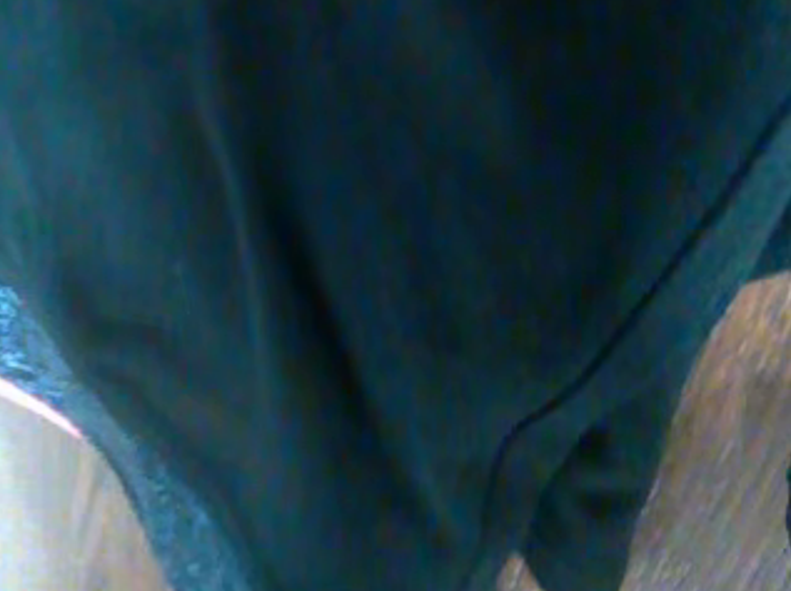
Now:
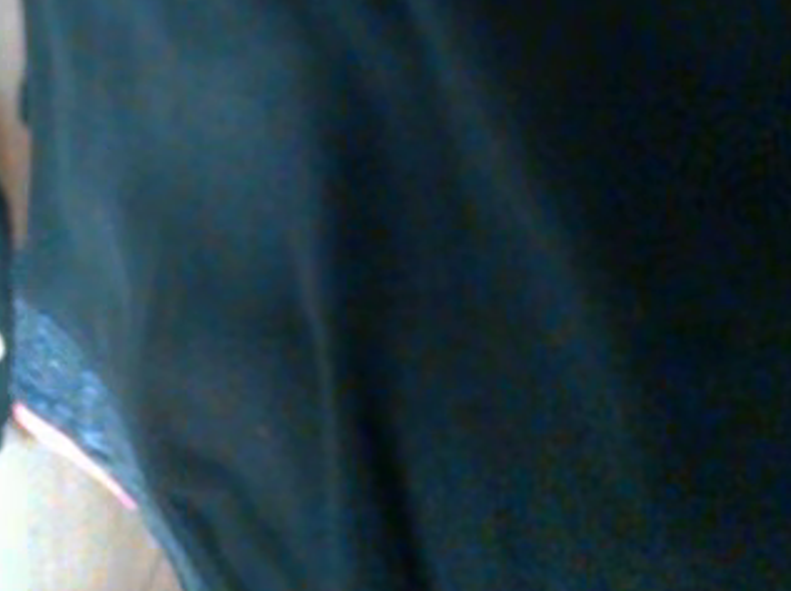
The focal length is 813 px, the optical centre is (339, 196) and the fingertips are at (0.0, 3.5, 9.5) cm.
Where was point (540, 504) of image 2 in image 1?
[443, 234]
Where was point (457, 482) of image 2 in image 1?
[363, 251]
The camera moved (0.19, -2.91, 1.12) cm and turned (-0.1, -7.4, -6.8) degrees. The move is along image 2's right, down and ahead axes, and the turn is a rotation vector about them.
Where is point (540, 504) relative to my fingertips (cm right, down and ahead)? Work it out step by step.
Same point in image 1: (443, 234)
Lens distortion: small
With the camera's turn undone = (443, 234) rotated by (0.1, 7.4, 6.8) degrees = (547, 252)
Parallax in y = 252 − 504 = -252 px
Pixels from centre = 252 − 196 = 56 px
Depth = (focal length × move down − pixels from centre × move ahead) ÷ parallax = (813 × (-2.91) − 56 × 1.12) ÷ (-252) = (-2365.83 − 62.72) ÷ (-252) = -2428.55 ÷ (-252) = 9.6 cm
Right of the camera = (x − centre x) × depth ÷ focal length = (540 − 339) × 9.6 ÷ 813 = 2.4 cm
Down from the camera = (y − centre y) × depth ÷ focal length = (504 − 196) × 9.6 ÷ 813 = 3.6 cm
From the fingertips = (right, down, depth) − fingertips = (2.4, 3.6, 9.6) − (0.0, 3.5, 9.5) = (2.4, 0.1, 0.1) cm
Between the fingers? maybe
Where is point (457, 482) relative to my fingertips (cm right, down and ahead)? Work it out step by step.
Same point in image 1: (363, 251)
Lens distortion: small
With the camera's turn undone = (363, 251) rotated by (0.1, 7.4, 6.8) degrees = (462, 259)
Parallax in y = 259 − 482 = -223 px
Pixels from centre = 259 − 196 = 63 px
Depth = (focal length × move down − pixels from centre × move ahead) ÷ parallax = (813 × (-2.91) − 63 × 1.12) ÷ (-223) = (-2365.83 − 70.56) ÷ (-223) = -2436.39 ÷ (-223) = 10.9 cm
Right of the camera = (x − centre x) × depth ÷ focal length = (457 − 339) × 10.9 ÷ 813 = 1.6 cm
Down from the camera = (y − centre y) × depth ÷ focal length = (482 − 196) × 10.9 ÷ 813 = 3.8 cm
From the fingertips = (right, down, depth) − fingertips = (1.6, 3.8, 10.9) − (0.0, 3.5, 9.5) = (1.6, 0.3, 1.4) cm
Between the fingers? maybe
